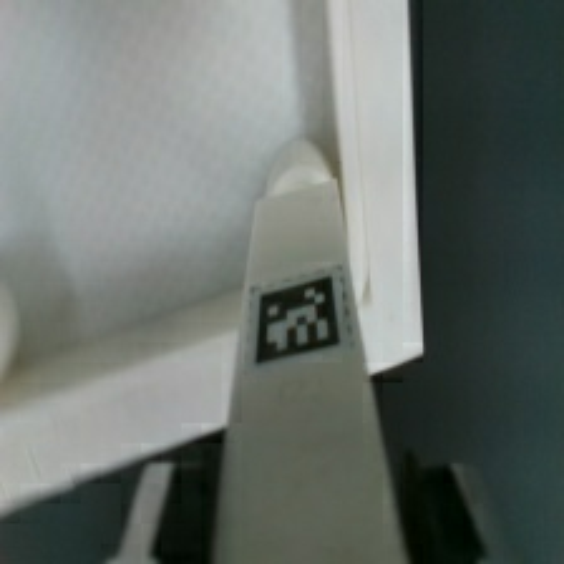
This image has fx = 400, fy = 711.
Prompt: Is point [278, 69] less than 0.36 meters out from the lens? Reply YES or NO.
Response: YES

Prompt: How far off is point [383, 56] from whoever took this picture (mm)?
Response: 151 millimeters

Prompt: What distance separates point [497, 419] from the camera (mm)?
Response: 224 millimeters

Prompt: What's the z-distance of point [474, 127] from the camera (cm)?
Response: 18.6 centimeters

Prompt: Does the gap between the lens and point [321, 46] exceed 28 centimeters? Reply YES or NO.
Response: NO

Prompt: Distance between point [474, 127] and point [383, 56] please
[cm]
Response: 6.2 centimeters

